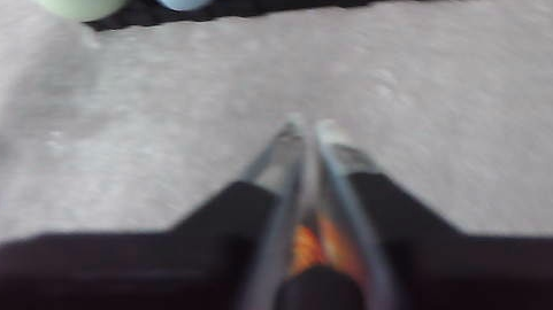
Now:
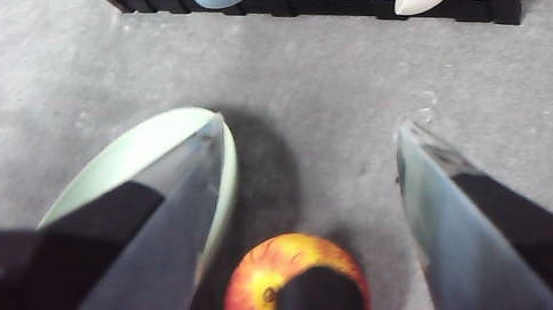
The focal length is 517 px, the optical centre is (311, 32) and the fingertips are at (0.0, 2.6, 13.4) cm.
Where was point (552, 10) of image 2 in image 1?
out of view
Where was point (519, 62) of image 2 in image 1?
[469, 34]
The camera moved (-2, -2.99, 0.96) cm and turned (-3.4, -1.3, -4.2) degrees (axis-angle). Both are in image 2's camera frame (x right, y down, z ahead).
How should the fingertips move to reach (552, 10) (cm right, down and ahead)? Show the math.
Same point in image 1: out of view, so can't triangulate
Depth ≈ 33.8 cm
Right of the camera ≈ 15.6 cm
Down from the camera ≈ -1.4 cm
From the fingertips = (right, down, depth) - fingertips = (15.6, -1.4, 33.8) - (0.0, 2.6, 13.4) = (15.6, -4.0, 20.4) cm
If I closed now, would that point be between the fingertips? no
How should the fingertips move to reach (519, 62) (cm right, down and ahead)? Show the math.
Same point in image 1: (469, 34)
Lens distortion: small
Corrected for the turn = (469, 34) rotated by (3.4, 1.3, 4.2) degrees = (483, 15)
Shift in y = 15 - 62 = -47 px
Pixels from centre = 15 - 32 = -17 px
Depth = (focal length · move down - pixels from centre · move ahead) / shift = (517 · (-2.99) - (-17) · 0.96) / (-47) = (-1545.83 - (-16.32)) / (-47) = -1529.51 / (-47) = 32.5 cm
Right of the camera = (x - centre x) · depth / focal length = (519 - 311) · 32.5 / 517 = 13.1 cm
Down from the camera = (y - centre y) · depth / focal length = (62 - 32) · 32.5 / 517 = 1.9 cm
From the fingertips = (right, down, depth) - fingertips = (13.1, 1.9, 32.5) - (0.0, 2.6, 13.4) = (13.1, -0.7, 19.1) cm
If I closed now, would that point be between the fingertips? no
